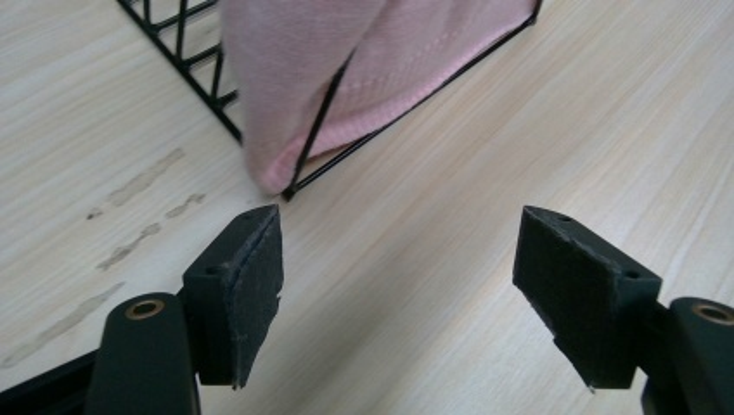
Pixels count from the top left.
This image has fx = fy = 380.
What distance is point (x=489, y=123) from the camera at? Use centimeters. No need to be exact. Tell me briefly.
The range from the camera to point (x=489, y=123) is 21 cm.
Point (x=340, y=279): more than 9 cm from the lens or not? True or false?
true
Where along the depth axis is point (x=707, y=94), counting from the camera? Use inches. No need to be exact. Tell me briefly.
The distance from the camera to point (x=707, y=94) is 9 in.
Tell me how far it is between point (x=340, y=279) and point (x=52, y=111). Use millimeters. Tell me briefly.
Point (x=52, y=111) lies at a distance from point (x=340, y=279) of about 166 mm.
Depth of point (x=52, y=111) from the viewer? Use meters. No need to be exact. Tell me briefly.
Point (x=52, y=111) is at a depth of 0.19 m.
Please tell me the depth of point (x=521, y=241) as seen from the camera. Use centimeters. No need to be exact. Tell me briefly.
Point (x=521, y=241) is at a depth of 10 cm.
